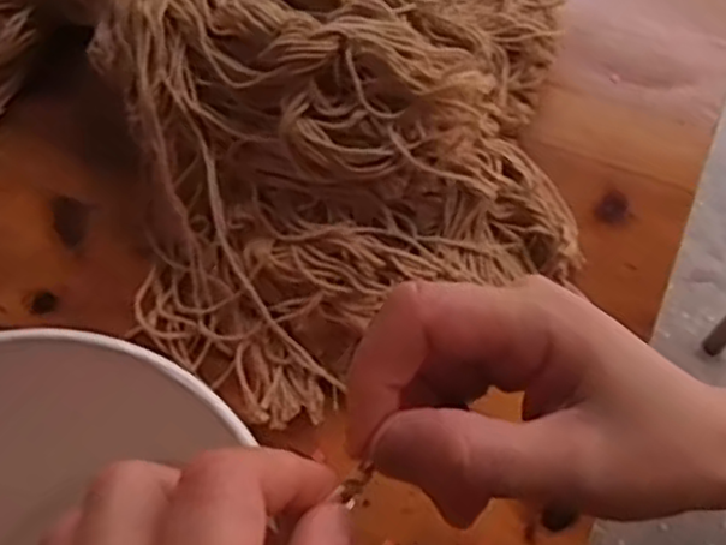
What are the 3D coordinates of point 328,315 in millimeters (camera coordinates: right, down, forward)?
(-14, 18, 365)

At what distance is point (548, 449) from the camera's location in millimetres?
225

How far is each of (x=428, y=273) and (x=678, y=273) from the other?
2.810ft

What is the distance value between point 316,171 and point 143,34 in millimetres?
107

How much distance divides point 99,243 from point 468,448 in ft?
0.84

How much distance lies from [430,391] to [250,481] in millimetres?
73

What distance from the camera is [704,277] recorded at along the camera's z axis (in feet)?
3.62

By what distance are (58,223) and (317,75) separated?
0.517 feet

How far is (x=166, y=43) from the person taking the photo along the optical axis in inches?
15.08

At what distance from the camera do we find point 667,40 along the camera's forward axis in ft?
1.49

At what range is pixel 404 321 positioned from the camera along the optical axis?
0.23 meters

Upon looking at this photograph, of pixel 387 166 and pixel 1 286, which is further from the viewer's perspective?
pixel 1 286

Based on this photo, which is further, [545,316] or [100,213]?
[100,213]

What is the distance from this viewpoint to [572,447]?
0.23 meters

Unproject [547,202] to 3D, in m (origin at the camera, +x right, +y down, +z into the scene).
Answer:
(0.086, -0.033, 0.380)

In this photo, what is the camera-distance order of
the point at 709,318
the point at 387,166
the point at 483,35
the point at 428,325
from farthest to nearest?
1. the point at 709,318
2. the point at 483,35
3. the point at 387,166
4. the point at 428,325

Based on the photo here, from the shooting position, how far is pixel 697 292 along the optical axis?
1098 millimetres

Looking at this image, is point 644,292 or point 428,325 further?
point 644,292

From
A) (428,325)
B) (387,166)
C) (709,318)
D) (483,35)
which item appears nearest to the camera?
(428,325)

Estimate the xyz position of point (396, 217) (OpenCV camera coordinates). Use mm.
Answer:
(15, -25, 368)

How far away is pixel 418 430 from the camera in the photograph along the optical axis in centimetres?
22.8

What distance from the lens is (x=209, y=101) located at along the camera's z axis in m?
0.38

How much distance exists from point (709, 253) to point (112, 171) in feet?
2.99
